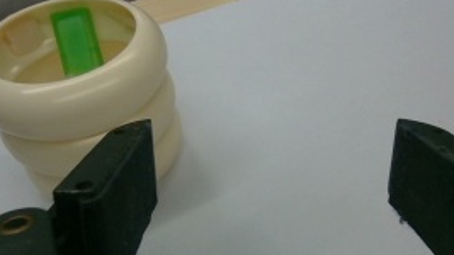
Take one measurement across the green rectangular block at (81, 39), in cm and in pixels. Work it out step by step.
Real size ≈ 2.3 cm
Edge pixels: (58, 46), (96, 36)
Apparent size = √((96 - 58)² + (46 - 36)²) = 39 px
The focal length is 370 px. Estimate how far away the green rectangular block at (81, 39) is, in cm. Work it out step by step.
Distance from the camera = focal length × real size / apparent size = 370 × 2.3 / 39 = 21.8 cm
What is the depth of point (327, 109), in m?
0.296
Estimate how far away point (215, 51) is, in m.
0.346
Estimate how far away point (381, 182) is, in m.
0.248
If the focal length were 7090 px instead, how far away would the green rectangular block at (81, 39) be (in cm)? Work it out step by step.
Distance from the camera = focal length × real size / apparent size = 7090 × 2.3 / 39 = 418.1 cm
